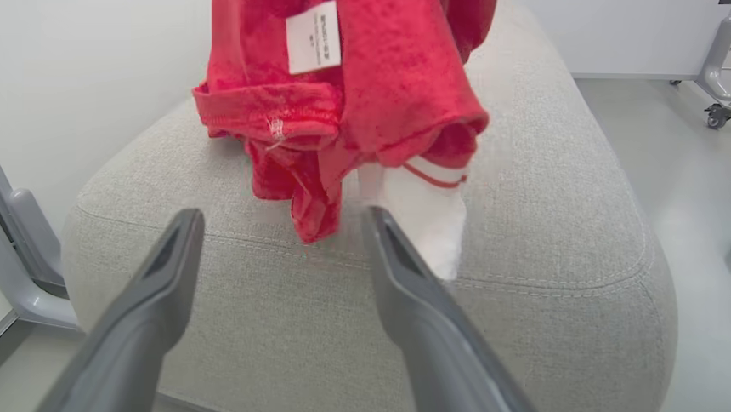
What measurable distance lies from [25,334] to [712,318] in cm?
110.1

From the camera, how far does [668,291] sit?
0.31m

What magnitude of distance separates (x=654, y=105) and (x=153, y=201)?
1.47 m

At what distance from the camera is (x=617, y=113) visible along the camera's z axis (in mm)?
1311

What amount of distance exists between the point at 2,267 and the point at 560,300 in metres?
0.72

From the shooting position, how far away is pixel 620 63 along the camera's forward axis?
53.92 inches

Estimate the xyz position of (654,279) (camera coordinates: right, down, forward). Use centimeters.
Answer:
(19.1, 4.9, 31.0)

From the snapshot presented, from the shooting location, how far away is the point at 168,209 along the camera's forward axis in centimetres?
35.1

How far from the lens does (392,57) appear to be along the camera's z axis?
15.4 cm

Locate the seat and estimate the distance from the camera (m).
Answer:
(558, 237), 0.313 m

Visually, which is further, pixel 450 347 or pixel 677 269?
pixel 677 269

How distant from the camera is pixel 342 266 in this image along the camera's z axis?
1.020 ft

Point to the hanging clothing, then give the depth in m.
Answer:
(362, 67), 0.159 m

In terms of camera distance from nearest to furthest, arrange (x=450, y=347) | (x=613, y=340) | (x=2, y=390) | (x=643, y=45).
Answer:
(x=450, y=347) → (x=613, y=340) → (x=2, y=390) → (x=643, y=45)

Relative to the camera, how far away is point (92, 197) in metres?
0.38

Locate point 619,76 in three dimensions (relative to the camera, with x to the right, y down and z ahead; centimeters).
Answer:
(77.9, -40.4, 139.7)

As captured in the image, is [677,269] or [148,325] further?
[677,269]

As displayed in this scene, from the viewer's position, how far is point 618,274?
30.2 cm

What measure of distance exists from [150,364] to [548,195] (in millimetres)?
324
